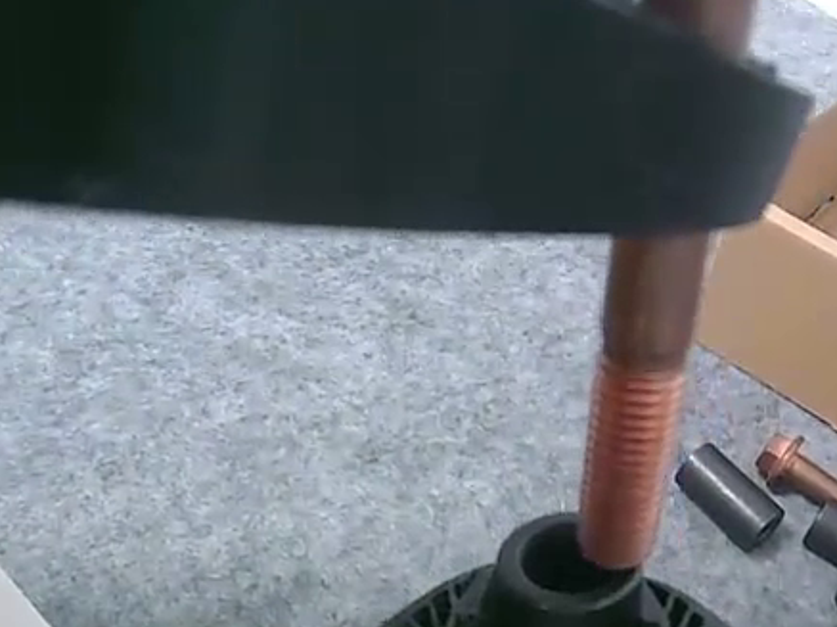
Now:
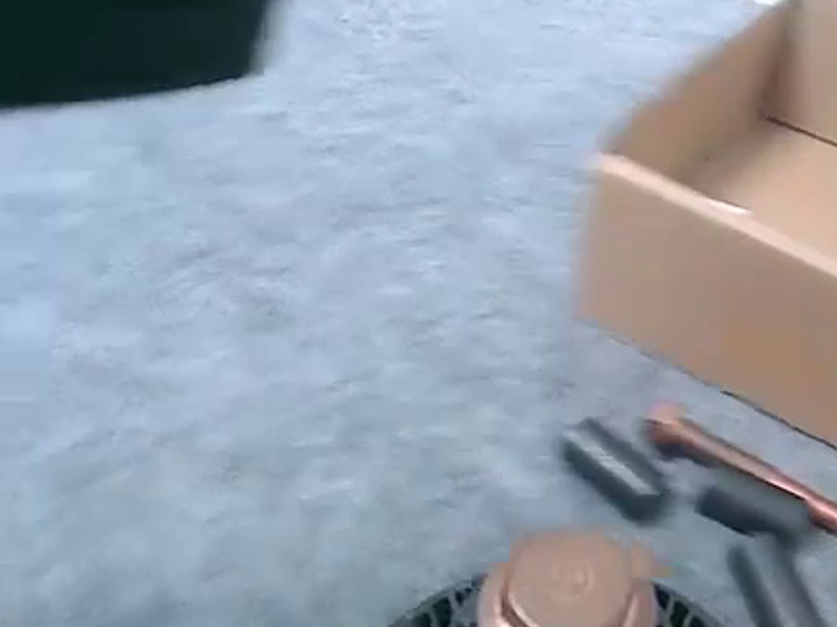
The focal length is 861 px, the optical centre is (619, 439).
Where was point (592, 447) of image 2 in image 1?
[705, 472]
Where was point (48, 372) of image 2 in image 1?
[210, 354]
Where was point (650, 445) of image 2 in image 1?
[764, 477]
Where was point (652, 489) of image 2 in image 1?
[760, 520]
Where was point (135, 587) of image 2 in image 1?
[278, 563]
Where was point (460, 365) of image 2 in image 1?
[586, 382]
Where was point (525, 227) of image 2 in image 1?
hidden
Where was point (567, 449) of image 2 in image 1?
[680, 471]
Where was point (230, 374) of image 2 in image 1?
[374, 371]
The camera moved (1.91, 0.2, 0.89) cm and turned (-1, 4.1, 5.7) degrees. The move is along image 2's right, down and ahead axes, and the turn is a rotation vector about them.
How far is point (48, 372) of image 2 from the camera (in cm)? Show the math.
Match in image 1: (210, 354)
Lens distortion: small
Without the rotation = (210, 354) rotated by (1, -4.1, -5.7) degrees = (124, 381)
Parallax in x = 124 − 48 = 76 px
Pixels from centre = 124 − 619 = -495 px
Depth = (focal length × move right − pixels from centre × move ahead) / parallax = (861 × 1.91 − (-495) × 0.89) / 76 = (1644.51 − (-440.55)) / 76 = 2085.06 / 76 = 27.4 cm
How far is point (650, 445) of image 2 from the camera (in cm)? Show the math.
Match in image 1: (764, 477)
Lens distortion: small
Without the rotation = (764, 477) rotated by (1, -4.1, -5.7) degrees = (704, 450)
Parallax in x = 704 − 650 = 54 px
Pixels from centre = 704 − 619 = 85 px
Depth = (focal length × move right − pixels from centre × move ahead) / parallax = (861 × 1.91 − 85 × 0.89) / 54 = (1644.51 − 75.65) / 54 = 1568.86 / 54 = 29.1 cm
